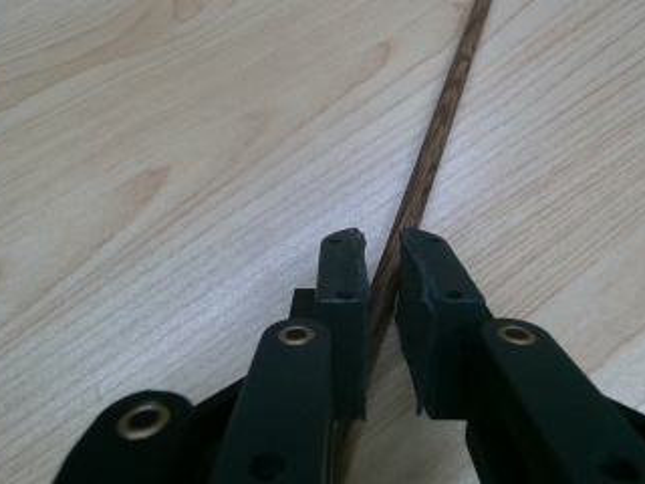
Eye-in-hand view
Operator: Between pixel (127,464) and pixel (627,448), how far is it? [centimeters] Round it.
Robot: 6 centimeters
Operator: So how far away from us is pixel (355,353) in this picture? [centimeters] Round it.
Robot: 8 centimeters
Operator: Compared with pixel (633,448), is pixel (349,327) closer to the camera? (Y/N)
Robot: N
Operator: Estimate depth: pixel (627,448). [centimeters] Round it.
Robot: 5 centimeters
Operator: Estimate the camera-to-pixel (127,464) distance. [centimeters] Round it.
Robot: 5 centimeters
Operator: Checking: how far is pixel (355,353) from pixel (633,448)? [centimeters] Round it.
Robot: 4 centimeters
